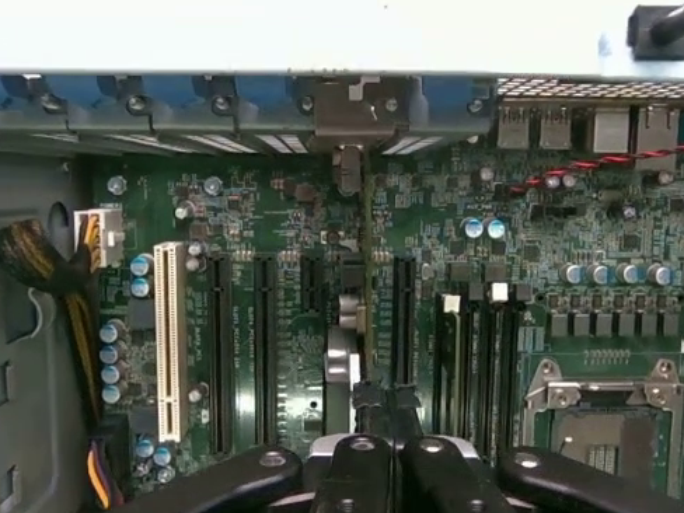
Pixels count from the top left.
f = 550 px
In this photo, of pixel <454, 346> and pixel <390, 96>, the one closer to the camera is pixel <390, 96>.
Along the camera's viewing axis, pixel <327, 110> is 129 mm out.
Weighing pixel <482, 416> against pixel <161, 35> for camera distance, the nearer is pixel <161, 35>.
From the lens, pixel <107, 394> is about 244 mm away.
